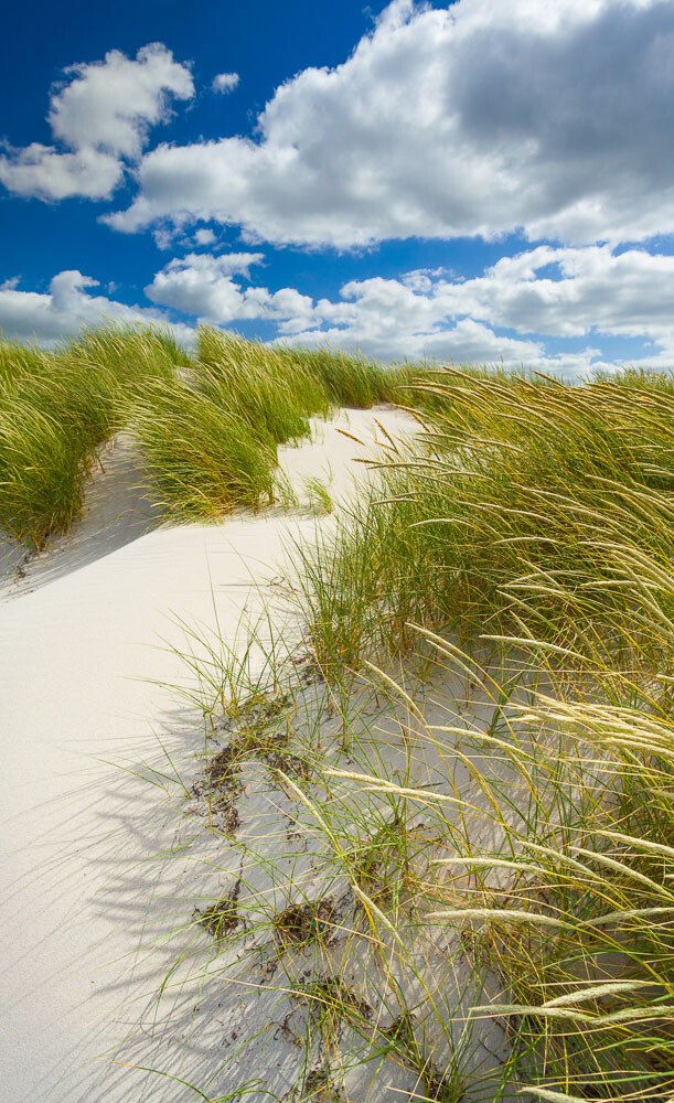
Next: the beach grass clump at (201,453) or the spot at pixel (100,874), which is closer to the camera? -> the spot at pixel (100,874)
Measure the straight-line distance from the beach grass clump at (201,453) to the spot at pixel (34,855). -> 9.8 feet
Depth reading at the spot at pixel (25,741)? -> 8.8 feet
